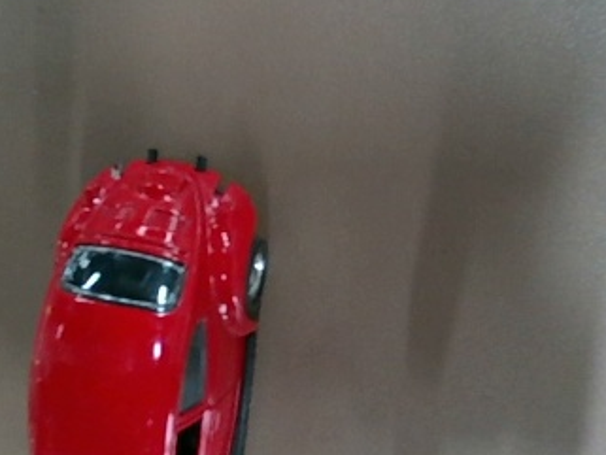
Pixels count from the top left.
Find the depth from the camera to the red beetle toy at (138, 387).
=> Around 13.3 centimetres.
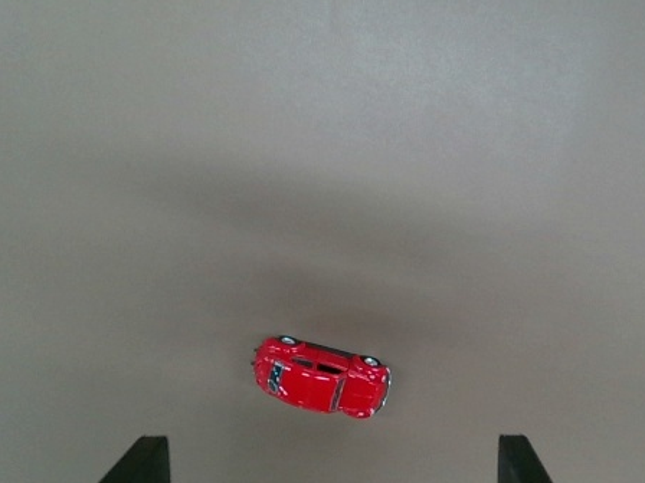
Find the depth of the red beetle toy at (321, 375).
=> Around 37.1 centimetres.
